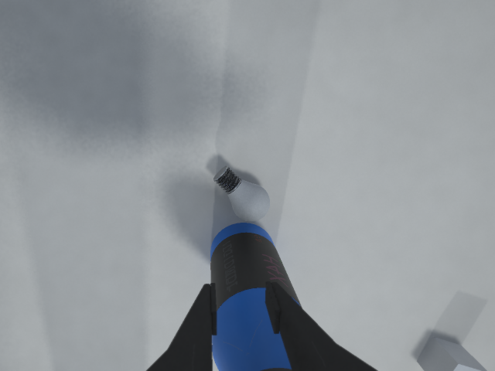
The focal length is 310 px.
Measured at the fingertips, my distance to the bottle at pixel (244, 300) is 27 millimeters.
From the fingertips, the distance to the block at pixel (447, 357) comes to 204 millimeters.
Aligning the claw with the bulb at pixel (244, 195) in the gripper's own frame takes 10 millimeters right and 8 millimeters up.
Getting the TCP in line with the spot at (133, 292) takes 62 millimeters left and 68 millimeters down.
The spot at (385, 227) lies roughly 143 millimeters from the fingertips.
In the pointing direction, the distance still to close between the jaws and the bulb at pixel (244, 195) is 77 millimeters.
